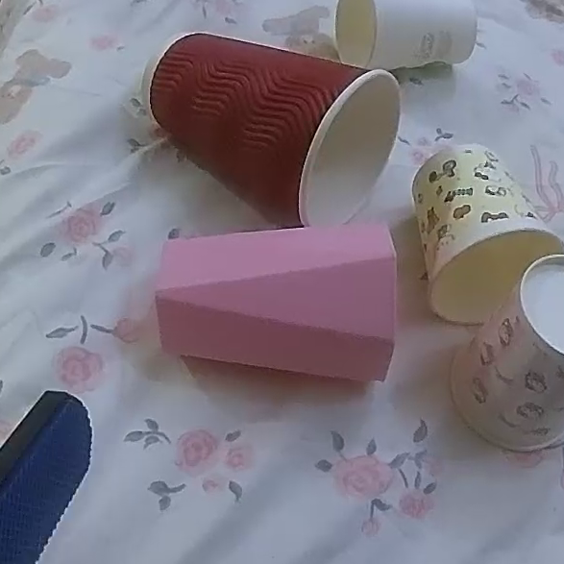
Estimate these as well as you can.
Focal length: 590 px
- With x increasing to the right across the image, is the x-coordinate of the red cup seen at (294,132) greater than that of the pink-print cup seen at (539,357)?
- No
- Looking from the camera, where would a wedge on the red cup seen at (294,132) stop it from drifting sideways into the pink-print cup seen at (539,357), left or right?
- Right
